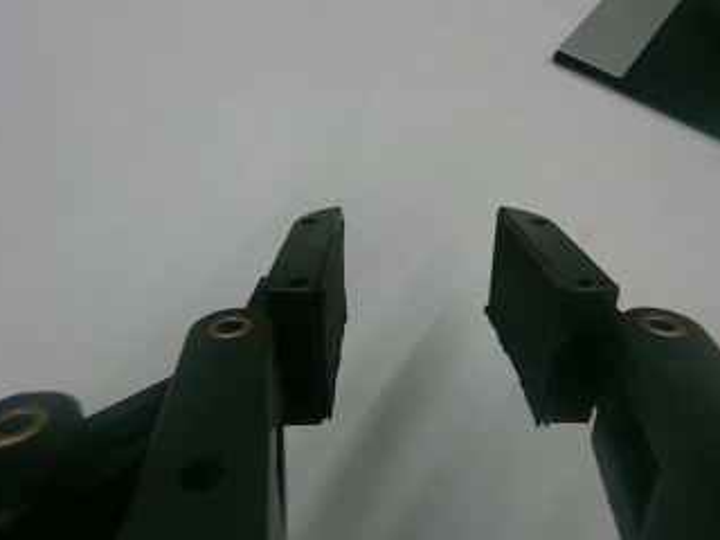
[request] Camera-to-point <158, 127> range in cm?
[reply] 18.8 centimetres
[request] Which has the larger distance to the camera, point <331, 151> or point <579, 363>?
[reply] point <331, 151>
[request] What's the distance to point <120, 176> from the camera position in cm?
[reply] 17.6 centimetres
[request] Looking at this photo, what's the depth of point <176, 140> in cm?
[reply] 18.4 centimetres
